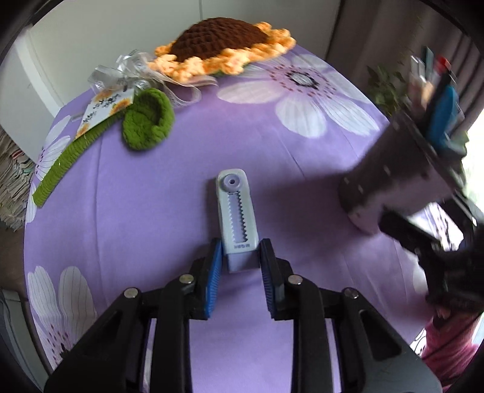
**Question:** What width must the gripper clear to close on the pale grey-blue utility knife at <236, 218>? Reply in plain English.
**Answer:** About 1.0 in, judging by the image.

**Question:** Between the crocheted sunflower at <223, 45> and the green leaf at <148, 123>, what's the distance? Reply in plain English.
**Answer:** The distance is about 4.8 in.

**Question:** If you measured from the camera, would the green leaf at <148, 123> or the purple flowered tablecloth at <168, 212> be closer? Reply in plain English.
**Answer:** The purple flowered tablecloth, it seems.

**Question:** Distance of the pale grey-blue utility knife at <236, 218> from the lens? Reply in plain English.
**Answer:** Roughly 5.1 in.

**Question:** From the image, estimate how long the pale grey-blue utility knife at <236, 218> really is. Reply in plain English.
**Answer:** Looks like 2.9 in.

